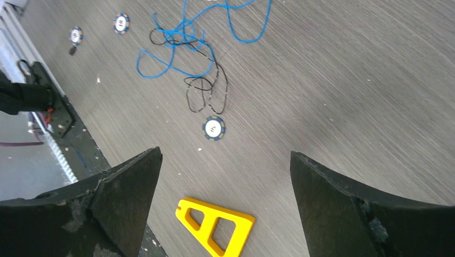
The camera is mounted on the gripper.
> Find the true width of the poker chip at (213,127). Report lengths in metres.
0.039 m or so.
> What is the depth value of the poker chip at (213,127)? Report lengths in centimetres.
That's 37.2 cm.
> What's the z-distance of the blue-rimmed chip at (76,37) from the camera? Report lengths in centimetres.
The blue-rimmed chip at (76,37) sits about 50.0 cm away.
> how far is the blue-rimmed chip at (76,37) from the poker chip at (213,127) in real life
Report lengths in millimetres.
Roughly 388 mm in a straight line.
